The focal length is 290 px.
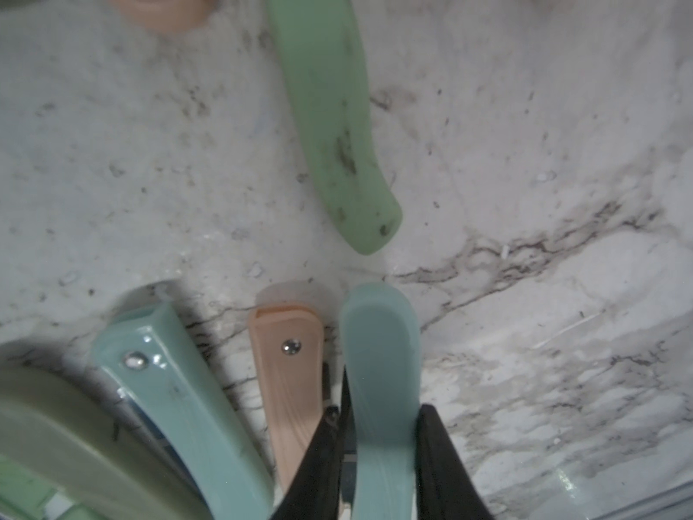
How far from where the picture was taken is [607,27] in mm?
74

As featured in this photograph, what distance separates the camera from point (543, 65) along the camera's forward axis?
0.075m

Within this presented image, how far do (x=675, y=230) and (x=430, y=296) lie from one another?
101mm

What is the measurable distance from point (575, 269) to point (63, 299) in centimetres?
16.4

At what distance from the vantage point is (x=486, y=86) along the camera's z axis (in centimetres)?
7.6

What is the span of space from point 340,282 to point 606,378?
0.140 metres

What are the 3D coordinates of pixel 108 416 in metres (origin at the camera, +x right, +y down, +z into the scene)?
(-0.075, 0.046, 0.100)

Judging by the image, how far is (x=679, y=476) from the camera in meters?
0.181

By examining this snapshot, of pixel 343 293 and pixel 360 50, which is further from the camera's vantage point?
pixel 343 293

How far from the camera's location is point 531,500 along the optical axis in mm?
161

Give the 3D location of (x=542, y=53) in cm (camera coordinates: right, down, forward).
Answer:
(5.3, -5.2, 7.4)

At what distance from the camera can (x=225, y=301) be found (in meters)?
0.091

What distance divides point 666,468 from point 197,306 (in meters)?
0.291

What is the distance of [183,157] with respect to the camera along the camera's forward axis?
75 millimetres

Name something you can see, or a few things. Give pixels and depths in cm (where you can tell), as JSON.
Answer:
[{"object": "teal fruit knife", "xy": [380, 350]}, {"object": "peach knife", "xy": [289, 360], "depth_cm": 9.3}]

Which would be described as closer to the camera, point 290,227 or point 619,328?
point 290,227

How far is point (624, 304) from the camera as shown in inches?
4.45

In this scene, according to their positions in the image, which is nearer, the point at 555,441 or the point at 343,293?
the point at 343,293
